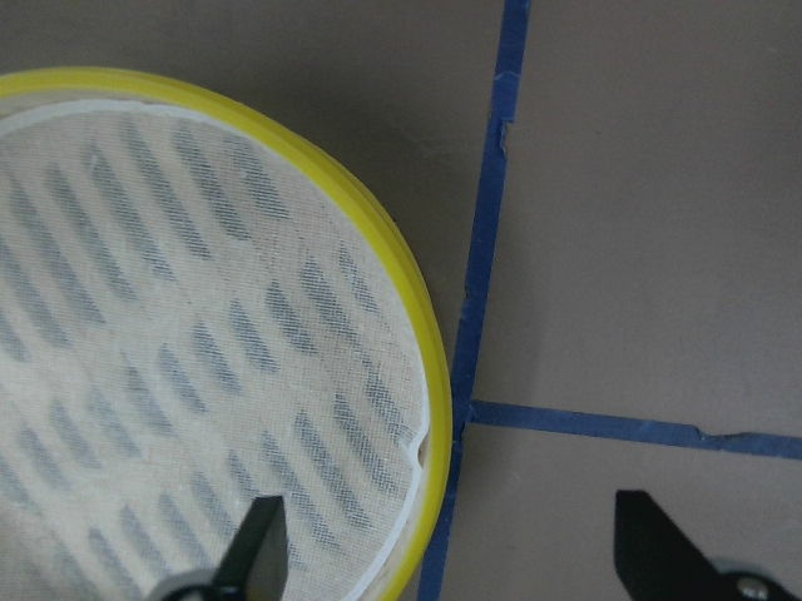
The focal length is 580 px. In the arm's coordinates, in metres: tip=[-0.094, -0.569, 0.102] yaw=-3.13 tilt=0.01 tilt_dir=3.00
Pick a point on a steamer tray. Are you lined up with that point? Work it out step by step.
Steamer tray: at (377, 238)
Where the gripper would land: (436, 447)
Error right in the picture: about -0.017 m
Error up in the picture: about 0.075 m
Picture right, in the arm's axes = (cos(yaw), sin(yaw)) = (cos(-3.13), sin(-3.13)) = (-1.000, -0.012)
Picture up, in the arm's axes = (-sin(yaw), cos(yaw)) = (0.012, -1.000)
Move = error right * picture right + error up * picture up = -0.017 * (-1.000, -0.012) + 0.075 * (0.012, -1.000) = (0.018, -0.075) m
New position = tip + move = (-0.094, -0.569) + (0.018, -0.075) = (-0.076, -0.644) m
Distance to move = sqrt(0.018^2 + (-0.075)^2) = 0.077 m
Lined up (within 0.02 m)? 0.077 >= 0.02, so no
